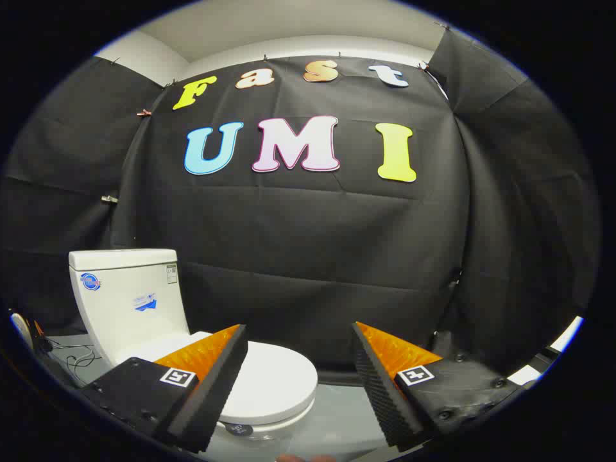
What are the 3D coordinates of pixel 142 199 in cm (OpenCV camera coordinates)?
(-97.8, -22.6, 95.1)

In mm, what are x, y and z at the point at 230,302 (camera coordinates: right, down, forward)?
(-326, 345, 799)

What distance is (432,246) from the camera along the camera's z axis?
0.735 metres

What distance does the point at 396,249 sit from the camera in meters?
0.752

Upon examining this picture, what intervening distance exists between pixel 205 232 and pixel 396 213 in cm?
80.2

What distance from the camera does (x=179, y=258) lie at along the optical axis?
33.81 inches

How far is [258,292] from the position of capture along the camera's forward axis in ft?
2.590

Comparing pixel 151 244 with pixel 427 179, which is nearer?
pixel 427 179

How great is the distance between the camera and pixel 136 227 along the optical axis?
944 mm

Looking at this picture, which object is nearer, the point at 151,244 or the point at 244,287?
the point at 244,287

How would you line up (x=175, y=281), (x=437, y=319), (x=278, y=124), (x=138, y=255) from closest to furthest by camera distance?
1. (x=138, y=255)
2. (x=175, y=281)
3. (x=437, y=319)
4. (x=278, y=124)

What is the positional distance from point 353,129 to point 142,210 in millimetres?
1234

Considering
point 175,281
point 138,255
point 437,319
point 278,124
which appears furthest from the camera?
point 278,124

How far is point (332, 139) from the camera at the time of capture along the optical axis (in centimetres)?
83.9

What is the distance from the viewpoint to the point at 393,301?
0.727m

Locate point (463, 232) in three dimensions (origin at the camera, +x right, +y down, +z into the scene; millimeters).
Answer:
(667, -1, 722)

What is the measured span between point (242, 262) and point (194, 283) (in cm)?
28.7

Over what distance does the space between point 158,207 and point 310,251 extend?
33.64 inches

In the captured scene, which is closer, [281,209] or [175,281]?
[175,281]

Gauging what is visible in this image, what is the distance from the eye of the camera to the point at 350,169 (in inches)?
31.91

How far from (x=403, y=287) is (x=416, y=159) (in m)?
0.620

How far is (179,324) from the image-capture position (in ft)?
1.622

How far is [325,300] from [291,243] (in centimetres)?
28.3
